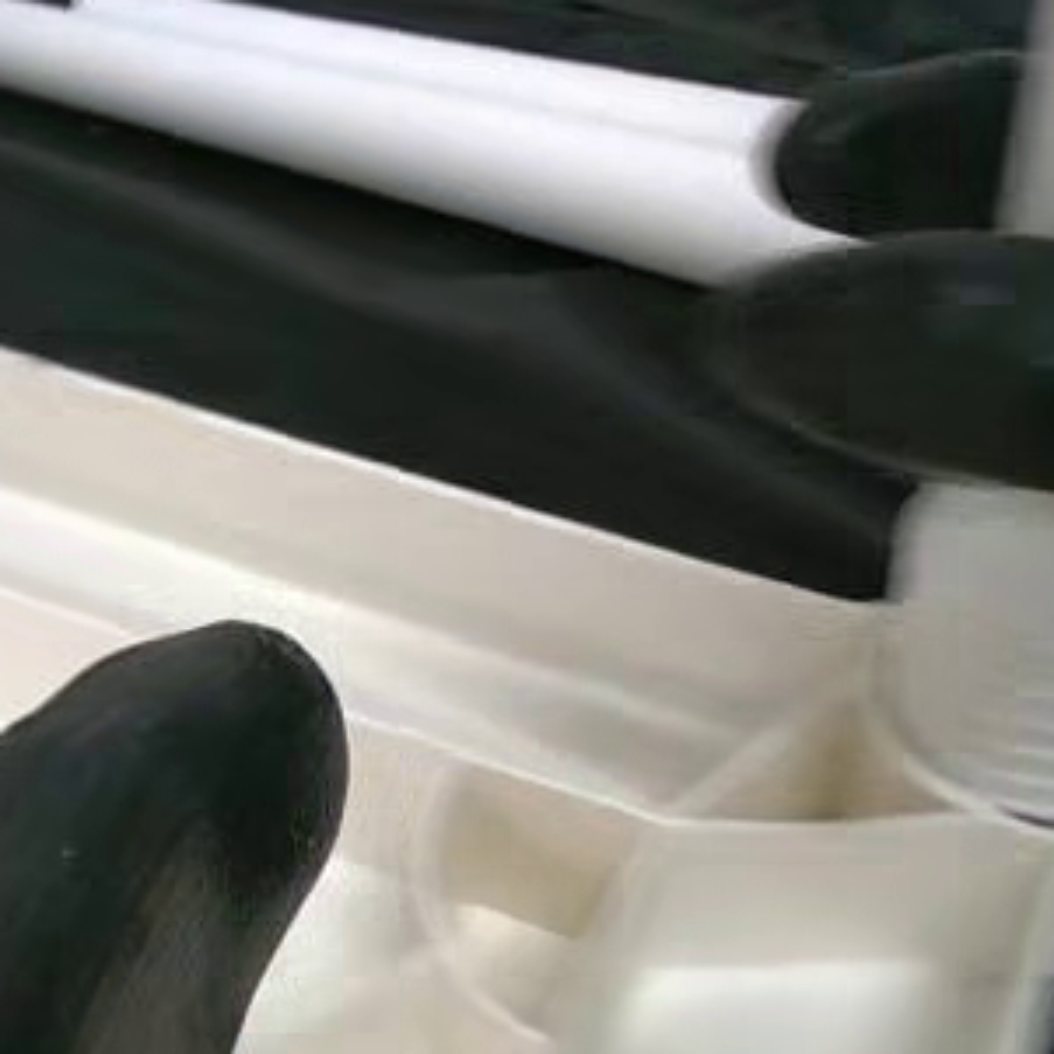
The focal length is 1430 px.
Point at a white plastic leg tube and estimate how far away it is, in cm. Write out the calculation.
Pixel: (604, 197)
Endpoints: (375, 191), (402, 82)
Apparent size = √((402 - 375)² + (191 - 82)²) = 112 px
Actual size ≈ 3.7 cm
Depth = focal length × actual size / apparent size = 1430 × 3.7 / 112 = 47.2 cm
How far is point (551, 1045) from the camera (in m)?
0.225
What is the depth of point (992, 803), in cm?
22.2
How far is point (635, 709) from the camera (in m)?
0.287
